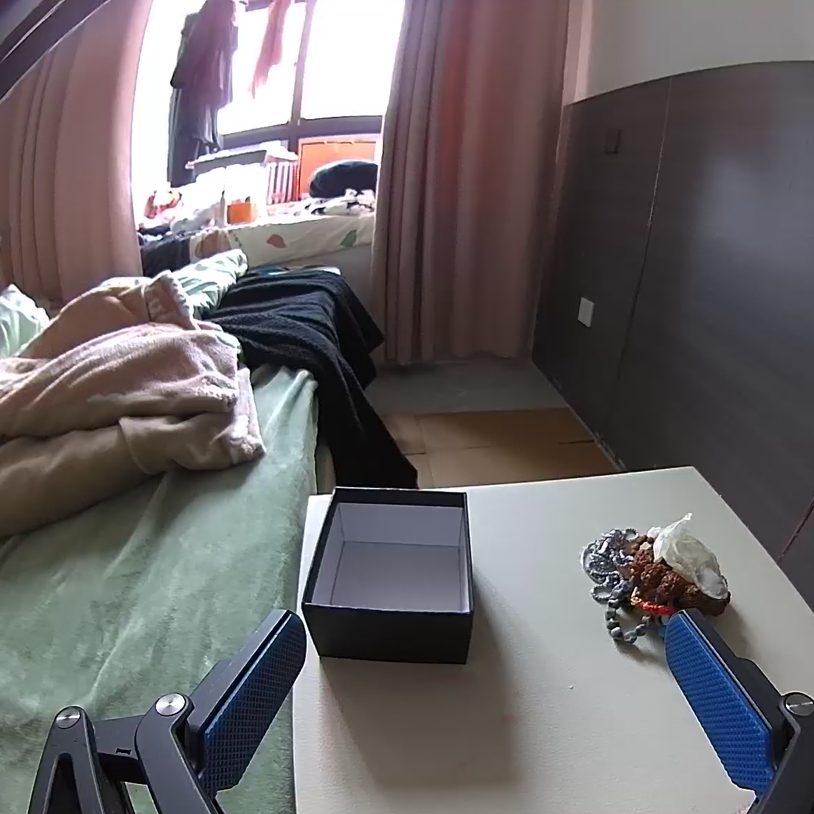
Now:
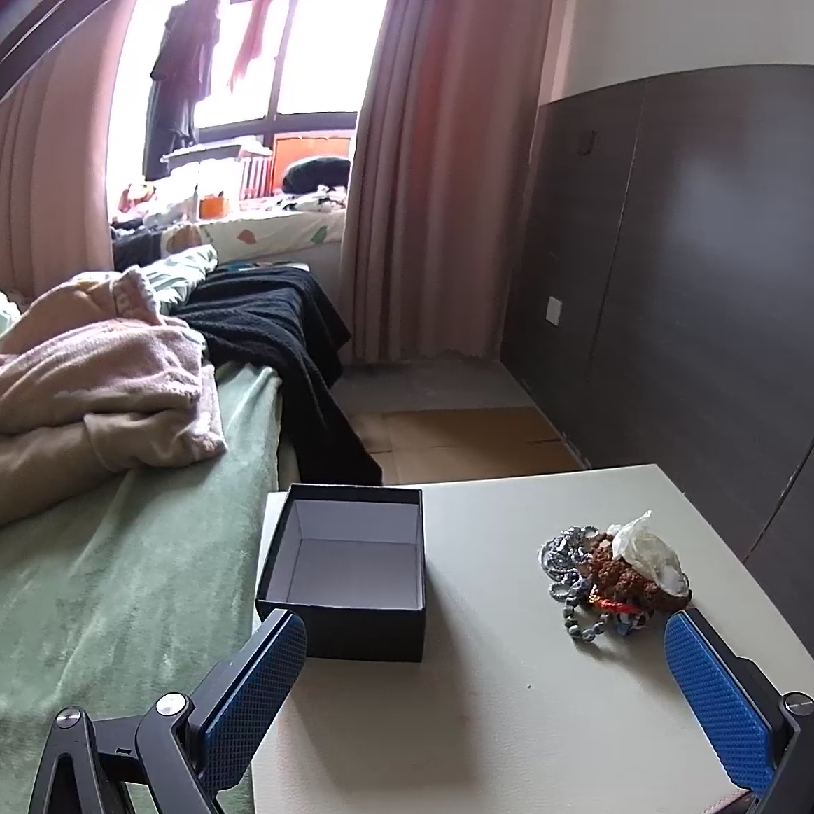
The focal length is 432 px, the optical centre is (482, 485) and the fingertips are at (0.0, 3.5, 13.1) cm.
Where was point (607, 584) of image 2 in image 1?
[649, 587]
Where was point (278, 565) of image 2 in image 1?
[323, 568]
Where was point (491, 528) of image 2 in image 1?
[534, 530]
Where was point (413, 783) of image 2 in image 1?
[455, 783]
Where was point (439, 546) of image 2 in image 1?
[483, 548]
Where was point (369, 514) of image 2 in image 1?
[414, 516]
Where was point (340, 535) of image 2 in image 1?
[384, 538]
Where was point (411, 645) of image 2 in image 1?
[456, 647]
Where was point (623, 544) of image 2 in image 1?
[665, 546]
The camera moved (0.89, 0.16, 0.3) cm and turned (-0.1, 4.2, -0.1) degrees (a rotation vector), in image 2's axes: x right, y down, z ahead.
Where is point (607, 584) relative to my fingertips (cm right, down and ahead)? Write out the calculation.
Match in image 1: (649, 587)
Lens distortion: small
Corrected for the turn = (649, 587) rotated by (0.1, -4.2, 0.1) degrees = (613, 584)
Shift in x = 613 - 607 = 6 px, too small to triangulate
Estimated depth: about 30.2 cm
Right of the camera: about 9.1 cm
Down from the camera: about 7.3 cm
Offset = (right, down, depth) - fingertips = (9.1, 7.3, 30.2) - (0.0, 3.5, 13.1) = (9.1, 3.8, 17.1) cm
Between the fingers? no
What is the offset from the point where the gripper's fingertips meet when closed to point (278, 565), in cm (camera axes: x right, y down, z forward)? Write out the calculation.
Match in image 1: (323, 568)
Lens distortion: too large to triangulate
Estimated depth: about 27.0 cm
Right of the camera: about -14.0 cm
Down from the camera: about 5.5 cm
Offset = (right, down, depth) - fingertips = (-14.0, 5.5, 27.0) - (0.0, 3.5, 13.1) = (-14.0, 2.0, 13.9) cm
Between the fingers? no
